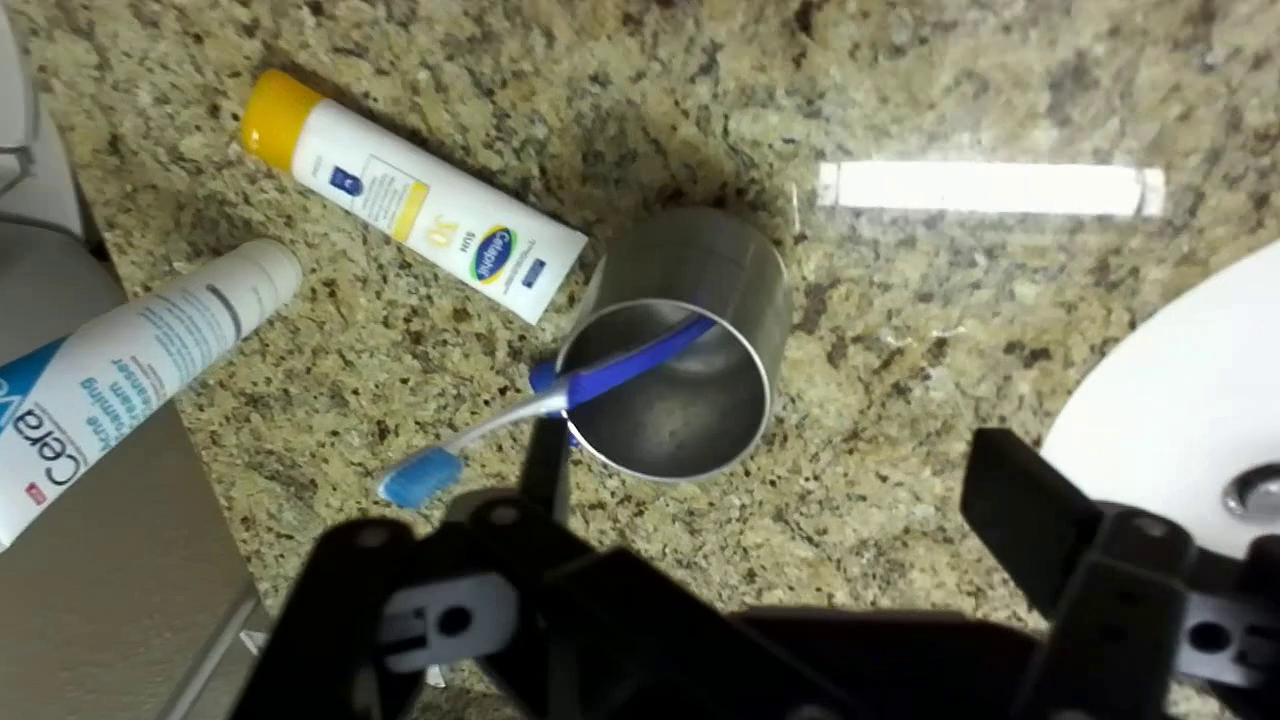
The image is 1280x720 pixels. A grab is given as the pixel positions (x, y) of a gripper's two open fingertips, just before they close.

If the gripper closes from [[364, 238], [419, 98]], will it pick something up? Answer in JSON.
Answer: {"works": true}

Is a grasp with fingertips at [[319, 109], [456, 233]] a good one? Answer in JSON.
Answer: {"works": false, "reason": "too_narrow"}

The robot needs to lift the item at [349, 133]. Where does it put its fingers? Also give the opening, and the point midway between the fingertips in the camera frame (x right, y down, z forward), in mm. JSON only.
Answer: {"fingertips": [[368, 236], [426, 107]], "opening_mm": 79, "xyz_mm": [-119, -91, 357]}

